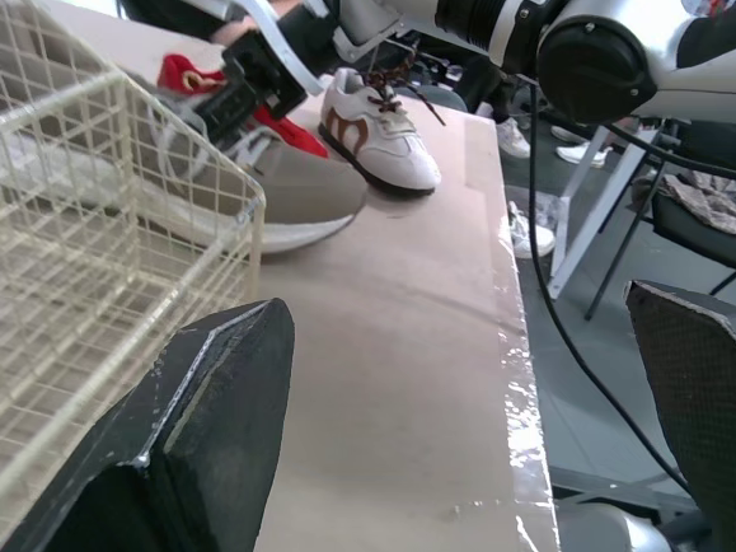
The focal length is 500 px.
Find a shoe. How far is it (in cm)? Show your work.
Location: (365, 125)
Opposite edges: (329, 88), (436, 188)
Apparent size = sqrt((436 - 329)^2 + (188 - 88)^2) = 146 px
True size: about 13.8 cm
Distance = focal length * true size / apparent size = 500 * 13.8 / 146 = 47.3 cm
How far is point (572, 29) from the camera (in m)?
0.240
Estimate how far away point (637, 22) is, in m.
0.232
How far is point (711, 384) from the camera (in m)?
0.073
